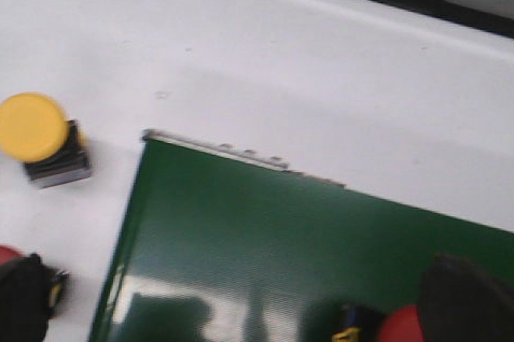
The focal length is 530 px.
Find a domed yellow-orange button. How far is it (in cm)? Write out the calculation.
Position in the image: (28, 125)
Opposite edges: (14, 158), (45, 95)
Size in the image = √((45 − 14)² + (158 − 95)²) = 70 px
True size ≈ 3.6 cm
Depth = focal length × true size / size in the image = 530 × 3.6 / 70 = 27.3 cm
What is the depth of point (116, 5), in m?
0.376
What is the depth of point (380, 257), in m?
0.277
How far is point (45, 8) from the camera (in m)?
0.370
